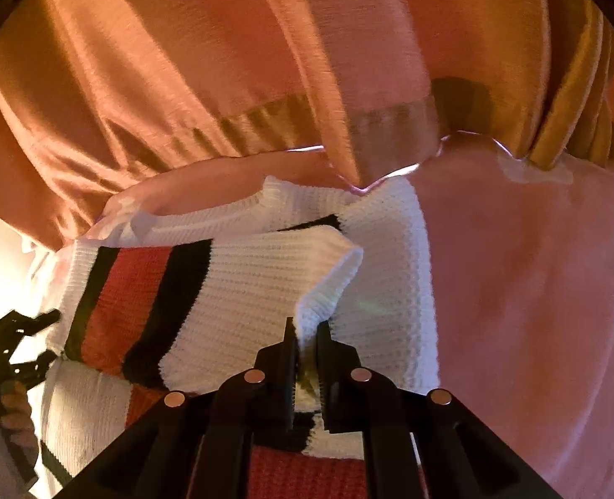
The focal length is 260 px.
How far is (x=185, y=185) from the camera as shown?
321 millimetres

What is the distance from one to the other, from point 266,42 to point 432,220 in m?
0.220

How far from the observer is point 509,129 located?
191 millimetres

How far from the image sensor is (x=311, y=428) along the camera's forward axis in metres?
0.108

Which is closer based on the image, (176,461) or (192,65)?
(176,461)

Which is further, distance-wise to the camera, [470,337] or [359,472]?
[470,337]

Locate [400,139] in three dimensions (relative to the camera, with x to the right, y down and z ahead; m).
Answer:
(0.084, -0.100, 0.208)

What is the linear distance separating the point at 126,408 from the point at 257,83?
1.086ft

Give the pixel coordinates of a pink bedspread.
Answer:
[535, 316]

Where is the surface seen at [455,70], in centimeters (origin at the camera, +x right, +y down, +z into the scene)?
(14.6, -18.0, 17.7)

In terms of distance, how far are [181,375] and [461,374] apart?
18.7 cm

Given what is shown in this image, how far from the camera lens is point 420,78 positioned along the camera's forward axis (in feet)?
0.538

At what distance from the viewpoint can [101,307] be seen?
8.22 inches

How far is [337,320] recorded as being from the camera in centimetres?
13.2

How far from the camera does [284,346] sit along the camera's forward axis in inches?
3.77

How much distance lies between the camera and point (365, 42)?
135 mm

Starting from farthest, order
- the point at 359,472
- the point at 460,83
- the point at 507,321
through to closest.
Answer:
the point at 460,83 > the point at 507,321 > the point at 359,472

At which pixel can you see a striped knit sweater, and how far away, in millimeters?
(229, 299), 179 millimeters

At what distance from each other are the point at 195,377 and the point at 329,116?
22.5 cm
